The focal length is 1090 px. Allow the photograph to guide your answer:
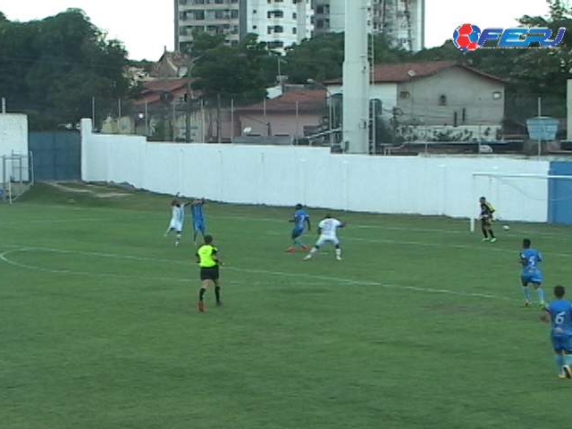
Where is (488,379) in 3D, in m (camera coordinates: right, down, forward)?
(3.08, 2.51, 16.57)

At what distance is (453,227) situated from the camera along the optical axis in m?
43.9

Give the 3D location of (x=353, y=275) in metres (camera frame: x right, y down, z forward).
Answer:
(1.82, 1.65, 29.35)

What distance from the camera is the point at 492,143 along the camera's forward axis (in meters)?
55.4

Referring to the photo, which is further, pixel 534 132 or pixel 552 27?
pixel 552 27

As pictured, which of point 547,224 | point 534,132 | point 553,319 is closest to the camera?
point 553,319

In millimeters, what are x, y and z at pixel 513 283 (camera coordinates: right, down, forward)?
(5775, 1759, 27631)

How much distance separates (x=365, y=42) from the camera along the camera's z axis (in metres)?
59.4

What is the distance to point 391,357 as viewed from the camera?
18.3m

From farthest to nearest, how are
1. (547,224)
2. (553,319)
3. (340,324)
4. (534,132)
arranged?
(534,132) → (547,224) → (340,324) → (553,319)

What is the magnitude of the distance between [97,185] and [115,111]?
6209 mm

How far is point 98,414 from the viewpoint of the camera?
47.8ft

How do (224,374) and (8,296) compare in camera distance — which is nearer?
(224,374)

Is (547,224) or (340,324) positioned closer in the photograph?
(340,324)

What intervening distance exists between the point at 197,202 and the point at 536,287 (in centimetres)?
1701

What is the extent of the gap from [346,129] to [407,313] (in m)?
36.0

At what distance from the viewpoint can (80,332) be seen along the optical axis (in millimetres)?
20971

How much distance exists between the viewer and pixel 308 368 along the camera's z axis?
1749 cm

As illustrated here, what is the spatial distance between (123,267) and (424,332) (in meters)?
13.2

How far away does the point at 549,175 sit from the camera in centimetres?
4469

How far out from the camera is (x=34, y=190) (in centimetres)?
6664

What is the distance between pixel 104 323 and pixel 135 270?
9.18 meters

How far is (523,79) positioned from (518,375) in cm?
6337
